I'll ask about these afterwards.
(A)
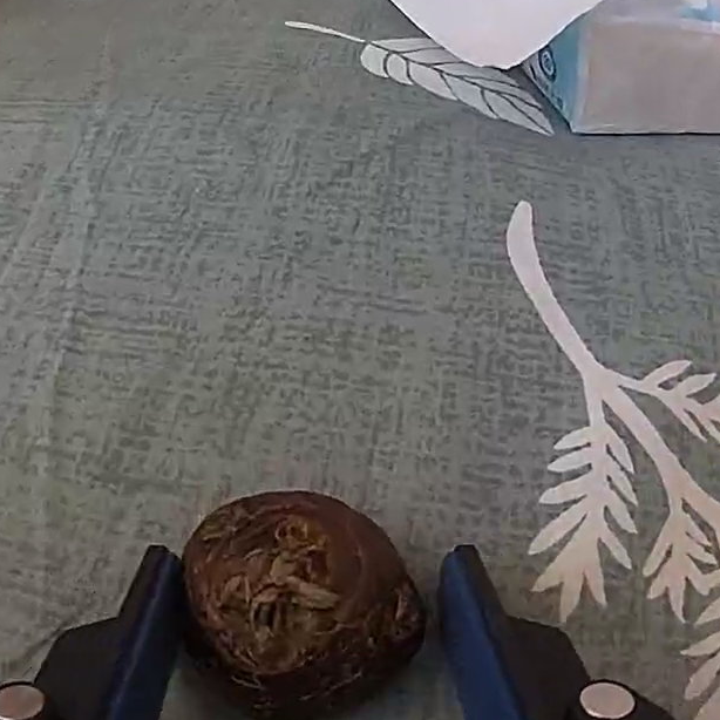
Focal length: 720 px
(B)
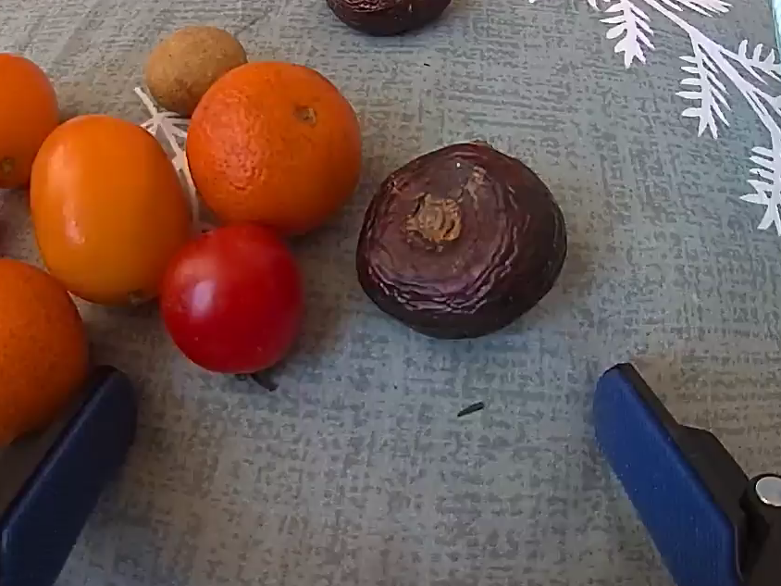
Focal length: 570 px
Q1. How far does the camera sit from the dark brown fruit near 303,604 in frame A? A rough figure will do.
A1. 10 cm

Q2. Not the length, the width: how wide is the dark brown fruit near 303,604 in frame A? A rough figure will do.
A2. 4 cm

